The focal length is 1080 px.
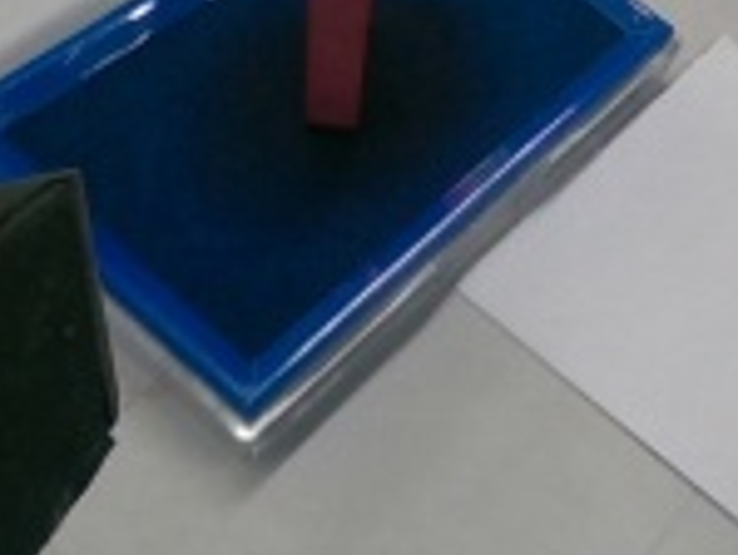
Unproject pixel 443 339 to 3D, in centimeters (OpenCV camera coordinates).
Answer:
(1.6, 1.3, 21.9)

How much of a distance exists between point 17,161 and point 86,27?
32 millimetres

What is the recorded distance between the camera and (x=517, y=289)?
225 millimetres

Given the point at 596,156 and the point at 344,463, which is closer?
the point at 344,463

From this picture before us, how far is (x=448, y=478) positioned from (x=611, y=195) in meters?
0.08

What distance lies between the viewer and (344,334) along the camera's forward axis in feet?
0.67

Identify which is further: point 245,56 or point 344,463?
point 245,56

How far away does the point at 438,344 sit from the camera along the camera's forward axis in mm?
219

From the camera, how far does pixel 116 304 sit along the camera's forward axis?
204mm

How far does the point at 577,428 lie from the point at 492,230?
0.150 ft

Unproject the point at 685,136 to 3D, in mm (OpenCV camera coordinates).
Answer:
(75, -34, 248)

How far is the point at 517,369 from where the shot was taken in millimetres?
217

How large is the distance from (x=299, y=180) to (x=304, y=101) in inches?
0.77

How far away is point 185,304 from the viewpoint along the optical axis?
0.20 metres

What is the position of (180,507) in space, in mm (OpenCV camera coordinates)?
(-33, 41, 200)

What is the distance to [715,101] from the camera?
0.25 m

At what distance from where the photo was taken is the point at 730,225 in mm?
237

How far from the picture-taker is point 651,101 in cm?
25.2

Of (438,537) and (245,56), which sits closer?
(438,537)

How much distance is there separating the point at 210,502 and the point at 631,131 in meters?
0.12

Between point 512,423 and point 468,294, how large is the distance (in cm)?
2.9
